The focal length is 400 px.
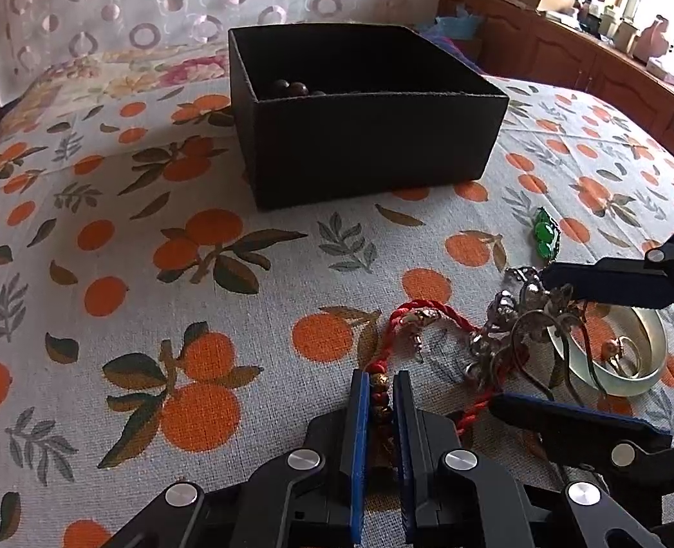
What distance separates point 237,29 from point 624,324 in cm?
28.1

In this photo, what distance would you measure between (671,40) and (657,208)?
1537 millimetres

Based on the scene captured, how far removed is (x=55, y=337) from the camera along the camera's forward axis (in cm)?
13.1

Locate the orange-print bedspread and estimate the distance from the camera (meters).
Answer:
(93, 266), 0.156 meters

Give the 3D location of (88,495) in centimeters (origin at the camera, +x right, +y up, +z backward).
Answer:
(-8.3, -7.0, -9.5)

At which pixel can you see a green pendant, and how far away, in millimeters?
[546, 234], 186 millimeters

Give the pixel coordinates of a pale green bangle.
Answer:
(649, 356)

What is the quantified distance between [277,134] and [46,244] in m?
0.13

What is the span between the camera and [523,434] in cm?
12.0

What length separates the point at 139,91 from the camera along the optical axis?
0.88 m

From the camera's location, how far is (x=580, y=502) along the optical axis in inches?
2.22

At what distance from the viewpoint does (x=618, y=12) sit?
3.879ft

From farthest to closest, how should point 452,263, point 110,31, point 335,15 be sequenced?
point 335,15 > point 110,31 > point 452,263

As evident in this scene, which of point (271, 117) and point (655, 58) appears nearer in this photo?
point (271, 117)

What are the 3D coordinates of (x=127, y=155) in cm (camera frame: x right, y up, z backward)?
(-13.1, 7.3, -21.4)

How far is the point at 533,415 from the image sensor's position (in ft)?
0.34

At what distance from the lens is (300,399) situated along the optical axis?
0.416 ft

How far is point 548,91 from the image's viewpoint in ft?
1.17

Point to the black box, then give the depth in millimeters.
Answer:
(376, 143), 174 millimeters

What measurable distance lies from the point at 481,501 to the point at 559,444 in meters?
0.05

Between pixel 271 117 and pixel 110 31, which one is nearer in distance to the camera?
pixel 271 117

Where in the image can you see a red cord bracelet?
(425, 321)
